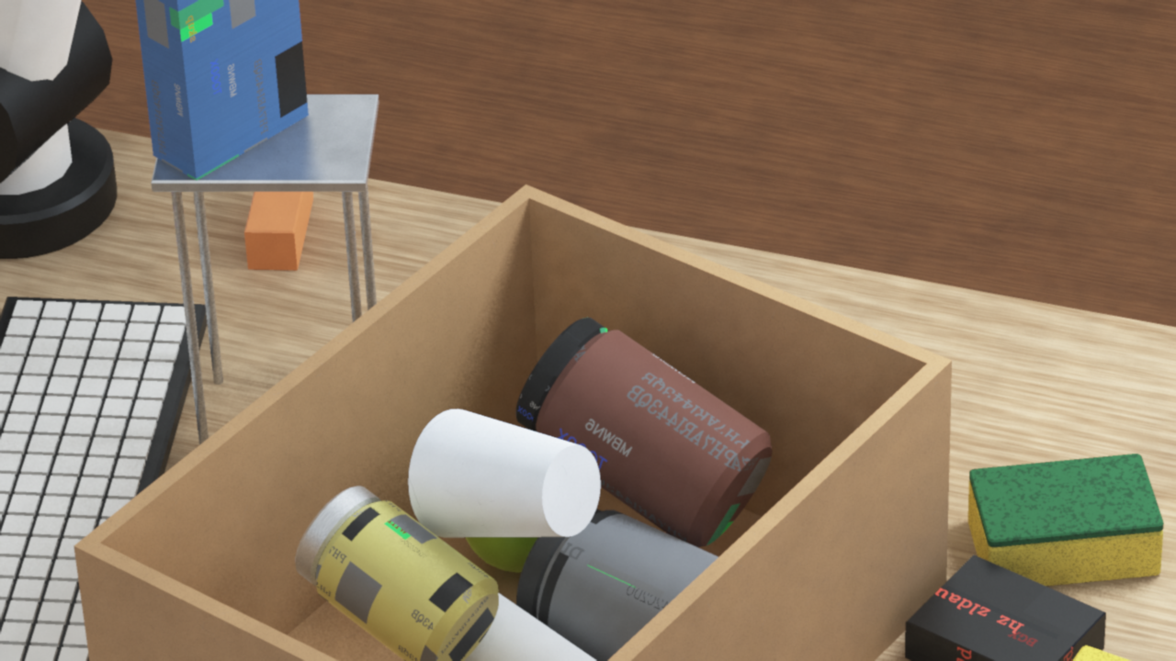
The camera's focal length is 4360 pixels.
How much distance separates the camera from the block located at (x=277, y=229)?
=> Approximately 2.79 m
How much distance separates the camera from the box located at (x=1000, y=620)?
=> Approximately 2.48 m
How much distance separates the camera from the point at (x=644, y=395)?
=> Approximately 2.46 m
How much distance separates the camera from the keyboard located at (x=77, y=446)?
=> Approximately 2.65 m
